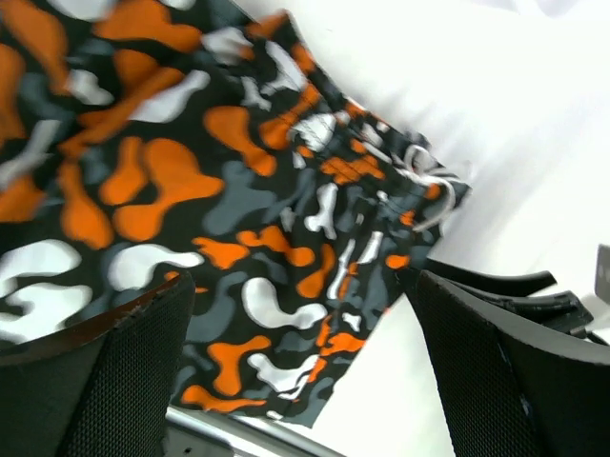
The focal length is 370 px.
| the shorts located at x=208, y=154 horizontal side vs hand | left |
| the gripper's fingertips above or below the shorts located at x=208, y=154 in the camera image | below |
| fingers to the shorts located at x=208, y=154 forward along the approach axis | 82 millimetres |
